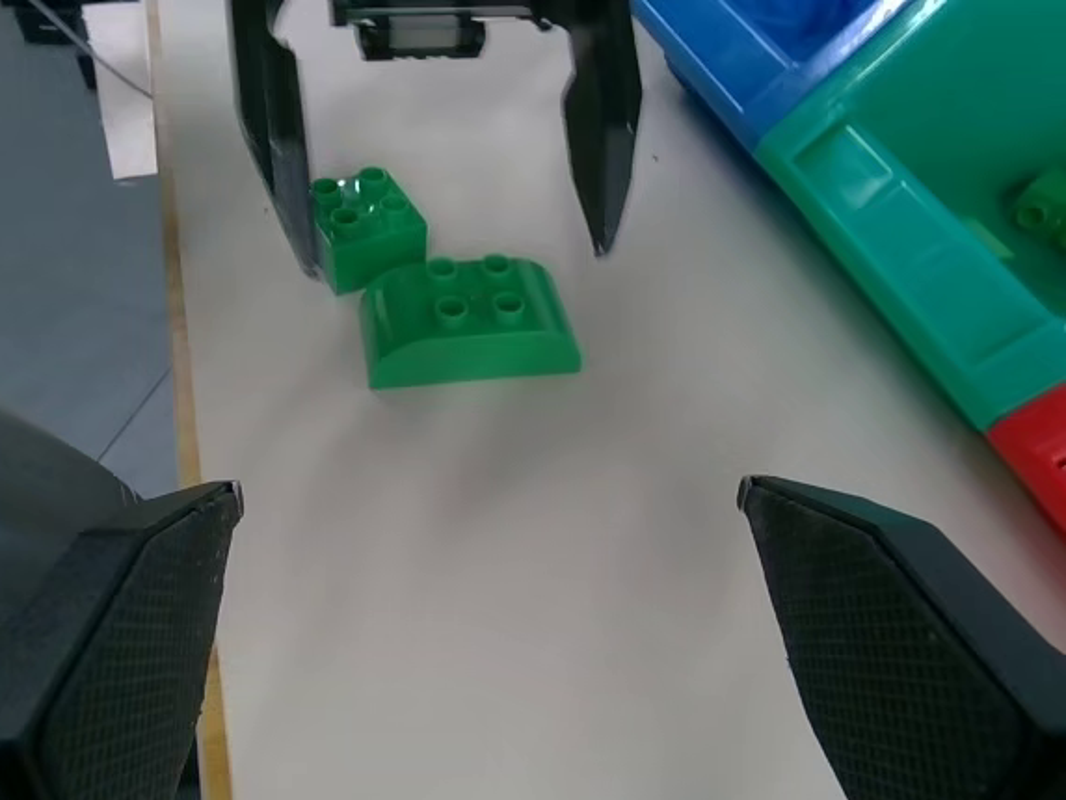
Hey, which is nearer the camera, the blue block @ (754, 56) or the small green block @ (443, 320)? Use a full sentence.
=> Checking the blue block @ (754, 56) against the small green block @ (443, 320), the one with less depth is the small green block.
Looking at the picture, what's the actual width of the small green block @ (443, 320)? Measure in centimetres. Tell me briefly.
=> Width-wise, the small green block @ (443, 320) comes in at 3.5 centimetres.
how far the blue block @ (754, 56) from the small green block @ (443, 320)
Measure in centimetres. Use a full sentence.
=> The actual distance between the blue block @ (754, 56) and the small green block @ (443, 320) is close to 14.4 centimetres.
